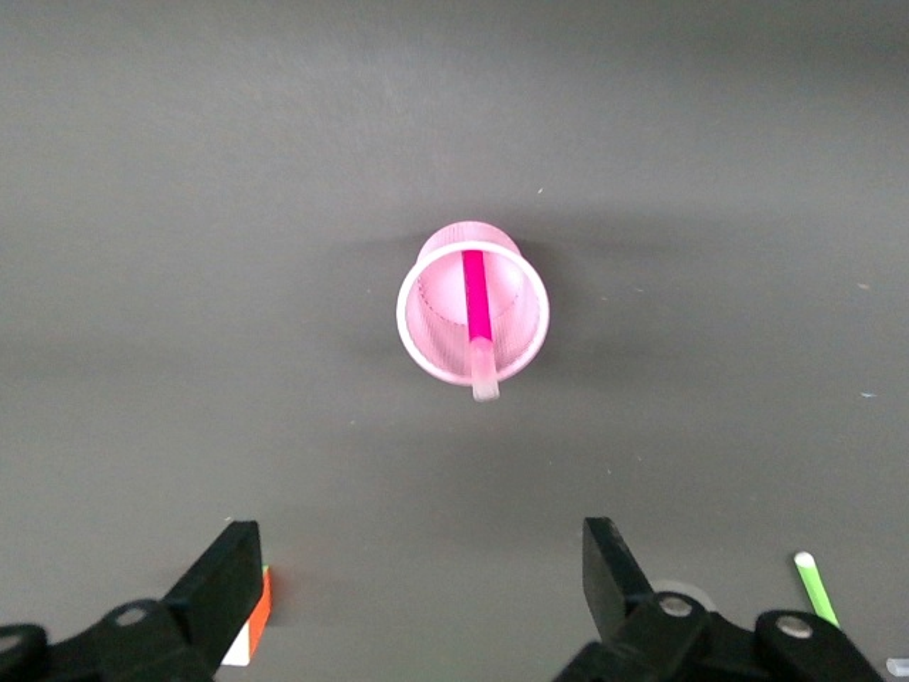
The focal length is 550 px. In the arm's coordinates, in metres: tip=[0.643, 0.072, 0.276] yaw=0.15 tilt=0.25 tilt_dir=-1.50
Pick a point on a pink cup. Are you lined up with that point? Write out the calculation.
Pink cup: at (414, 337)
Going straight down, the gripper lands at: (451, 312)
Gap right in the picture ≈ -0.019 m
Gap up in the picture ≈ 0.008 m, ignoring height (the point only appears below the landing spot because of the viewpoint)
Picture right, in the arm's axes = (cos(yaw), sin(yaw)) = (cos(0.15), sin(0.15)) = (0.989, 0.149)
Picture up, in the arm's axes = (-sin(yaw), cos(yaw)) = (-0.149, 0.989)
Move = gap right × picture right + gap up × picture up = -0.019 × (0.989, 0.149) + 0.008 × (-0.149, 0.989) = (-0.020, 0.005) m
New position = tip + move = (0.643, 0.072) + (-0.020, 0.005) = (0.623, 0.077) m
Distance to move = √((-0.020)² + 0.005²) = 0.021 m
Lined up (within 0.02 m)? 0.021 ≥ 0.02, so no
